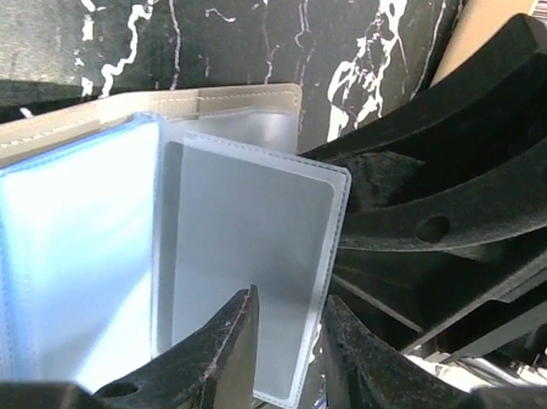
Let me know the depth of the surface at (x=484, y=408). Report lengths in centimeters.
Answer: 3.1 cm
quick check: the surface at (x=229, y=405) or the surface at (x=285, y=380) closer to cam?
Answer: the surface at (x=229, y=405)
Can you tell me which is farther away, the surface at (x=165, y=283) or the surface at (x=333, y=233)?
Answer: the surface at (x=165, y=283)
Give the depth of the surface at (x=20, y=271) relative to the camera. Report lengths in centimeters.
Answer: 12.7 cm
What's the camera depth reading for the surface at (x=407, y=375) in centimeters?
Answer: 7.9 cm
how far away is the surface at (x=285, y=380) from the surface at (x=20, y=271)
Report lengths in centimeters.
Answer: 9.2 cm
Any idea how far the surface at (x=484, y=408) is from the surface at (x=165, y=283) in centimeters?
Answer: 14.4 cm
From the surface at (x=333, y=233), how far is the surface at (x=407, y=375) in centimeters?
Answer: 6.2 cm
